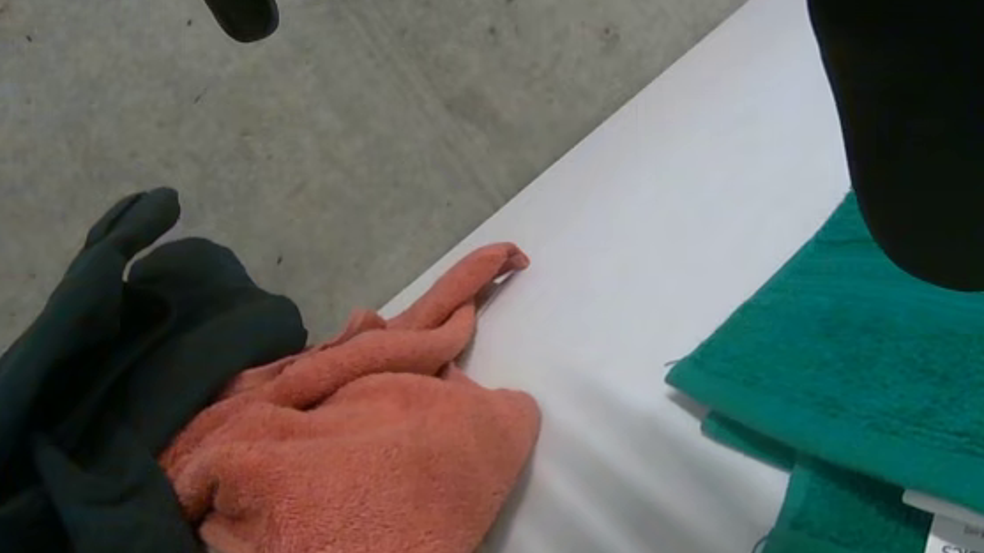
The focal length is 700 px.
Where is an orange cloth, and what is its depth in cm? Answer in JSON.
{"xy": [359, 454], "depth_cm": 28.3}
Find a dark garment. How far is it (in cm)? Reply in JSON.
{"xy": [76, 419], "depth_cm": 29.5}
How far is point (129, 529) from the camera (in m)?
0.246
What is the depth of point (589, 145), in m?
0.727
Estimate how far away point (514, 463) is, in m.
0.315
